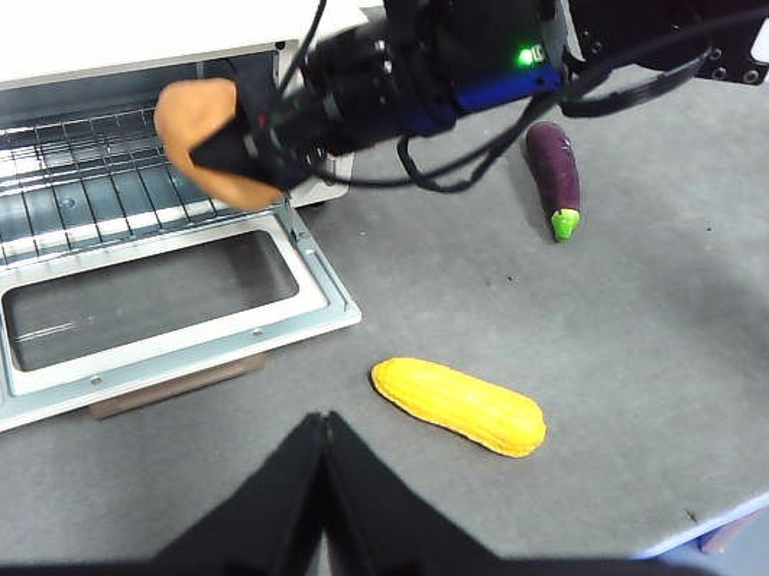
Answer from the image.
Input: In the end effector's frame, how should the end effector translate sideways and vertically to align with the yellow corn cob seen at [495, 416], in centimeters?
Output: 12.5 right, 17.6 down
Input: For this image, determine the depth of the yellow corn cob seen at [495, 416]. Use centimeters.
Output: 48.0
